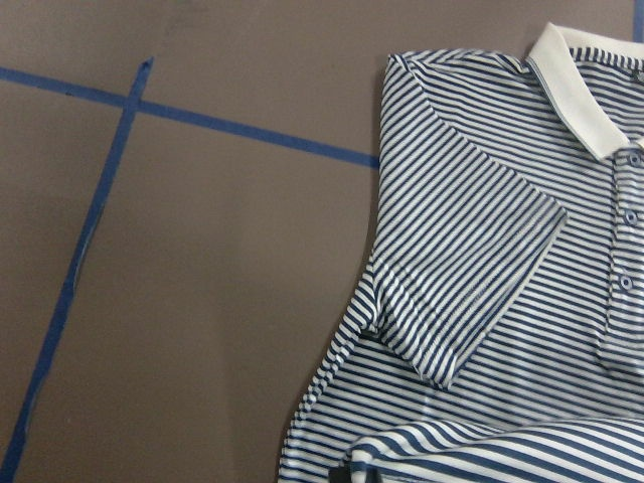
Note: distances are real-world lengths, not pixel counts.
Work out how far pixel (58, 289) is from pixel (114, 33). 20.5 centimetres
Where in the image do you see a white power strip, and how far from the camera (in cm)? no white power strip in view
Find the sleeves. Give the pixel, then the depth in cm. (463, 273), 34.1 centimetres
